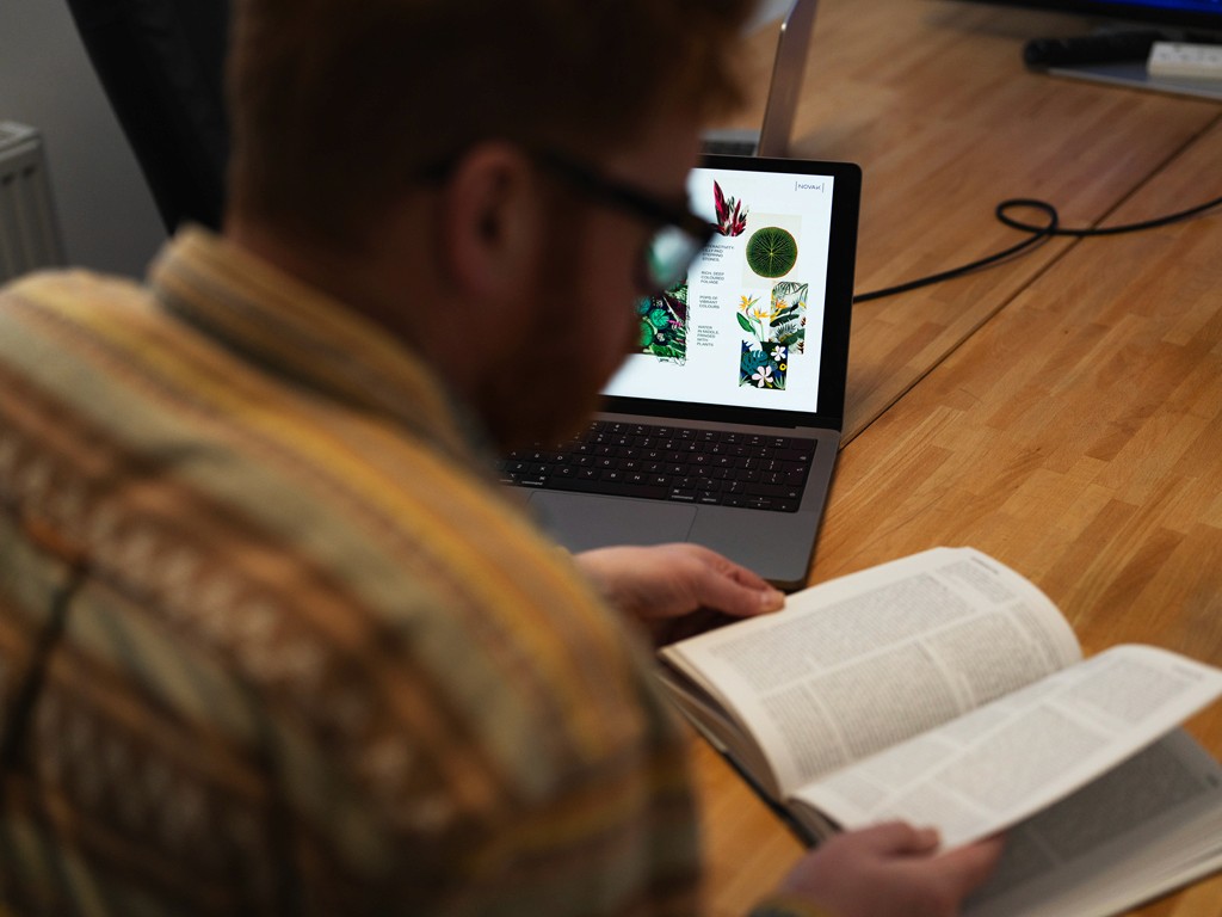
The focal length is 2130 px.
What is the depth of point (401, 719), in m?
0.960
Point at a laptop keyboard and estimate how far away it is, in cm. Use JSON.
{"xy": [671, 465], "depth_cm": 162.8}
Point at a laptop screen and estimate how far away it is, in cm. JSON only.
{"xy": [755, 296], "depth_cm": 164.9}
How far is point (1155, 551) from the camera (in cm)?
157.5
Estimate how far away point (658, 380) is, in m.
1.676
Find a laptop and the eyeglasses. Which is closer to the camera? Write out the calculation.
Laptop: pixel (724, 382), depth ≈ 166.5 cm
Eyeglasses: pixel (650, 209), depth ≈ 111.5 cm
Compare the depths: 111.5 < 166.5
Answer: eyeglasses
